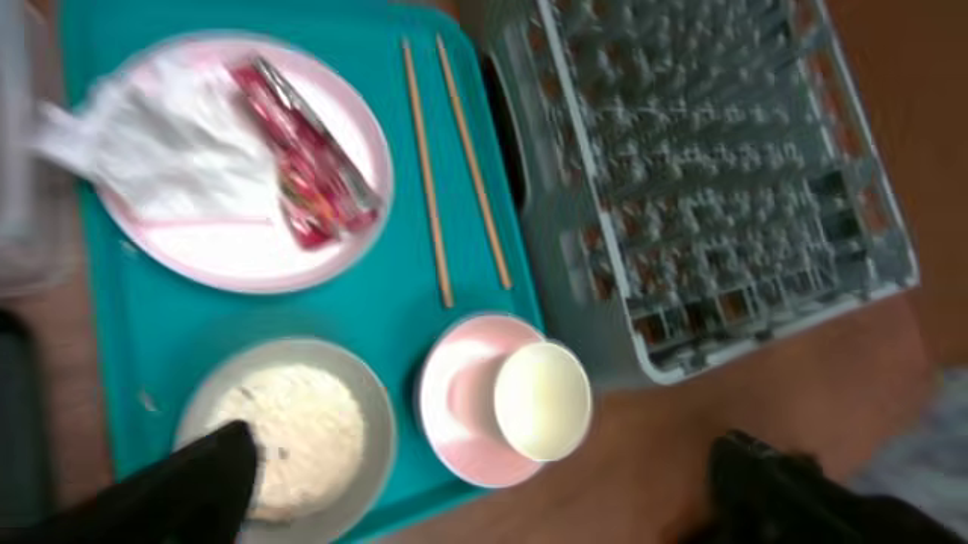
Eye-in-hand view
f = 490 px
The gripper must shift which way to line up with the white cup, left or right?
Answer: It's right for the white cup.
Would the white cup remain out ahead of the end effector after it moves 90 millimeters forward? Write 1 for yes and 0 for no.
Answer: 1
